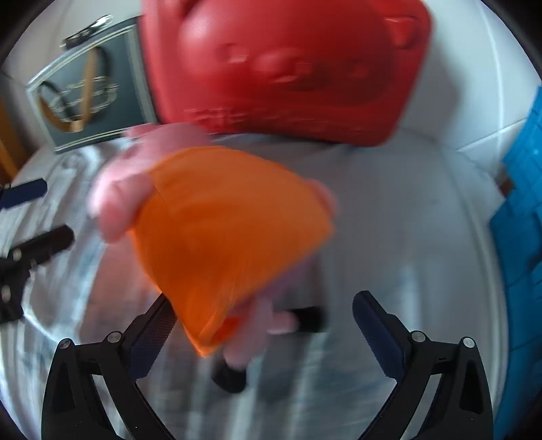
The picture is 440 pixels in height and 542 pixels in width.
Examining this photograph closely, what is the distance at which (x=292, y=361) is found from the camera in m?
0.12

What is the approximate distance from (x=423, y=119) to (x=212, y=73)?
406mm

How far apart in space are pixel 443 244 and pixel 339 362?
0.569ft

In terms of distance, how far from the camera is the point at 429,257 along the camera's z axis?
16.3cm

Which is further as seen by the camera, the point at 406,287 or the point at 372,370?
the point at 406,287

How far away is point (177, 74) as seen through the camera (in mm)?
135

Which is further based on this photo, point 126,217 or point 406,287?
point 406,287

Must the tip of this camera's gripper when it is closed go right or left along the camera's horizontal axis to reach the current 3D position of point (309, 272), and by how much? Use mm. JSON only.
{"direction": "right", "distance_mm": 30}

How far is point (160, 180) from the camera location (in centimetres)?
8.8

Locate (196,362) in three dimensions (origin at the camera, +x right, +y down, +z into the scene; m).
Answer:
(-0.046, 0.086, 0.112)

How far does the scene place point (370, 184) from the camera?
20.3 centimetres

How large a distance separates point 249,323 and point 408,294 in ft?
0.46

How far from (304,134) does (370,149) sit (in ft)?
0.34

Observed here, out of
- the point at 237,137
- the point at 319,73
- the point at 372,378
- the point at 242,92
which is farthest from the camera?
the point at 237,137

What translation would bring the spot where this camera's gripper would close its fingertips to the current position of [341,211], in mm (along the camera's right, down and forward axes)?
(66, -54, 52)

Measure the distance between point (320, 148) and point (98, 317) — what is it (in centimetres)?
27.9

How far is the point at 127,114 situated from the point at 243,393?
0.32 m

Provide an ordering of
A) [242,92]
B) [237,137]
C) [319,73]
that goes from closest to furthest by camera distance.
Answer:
[319,73], [242,92], [237,137]

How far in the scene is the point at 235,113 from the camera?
0.585 ft

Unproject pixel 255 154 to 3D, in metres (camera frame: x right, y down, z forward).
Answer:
(-0.013, -0.082, 0.212)

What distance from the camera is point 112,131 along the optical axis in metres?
0.21

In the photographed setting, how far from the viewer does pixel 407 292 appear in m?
0.14

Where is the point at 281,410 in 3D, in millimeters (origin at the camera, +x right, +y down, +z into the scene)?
(9, 116, 99)

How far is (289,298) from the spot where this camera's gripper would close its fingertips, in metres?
0.02

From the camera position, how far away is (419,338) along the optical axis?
57 mm

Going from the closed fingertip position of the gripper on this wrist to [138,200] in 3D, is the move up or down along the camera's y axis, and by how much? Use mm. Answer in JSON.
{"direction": "up", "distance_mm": 51}

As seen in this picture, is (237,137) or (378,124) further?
(237,137)
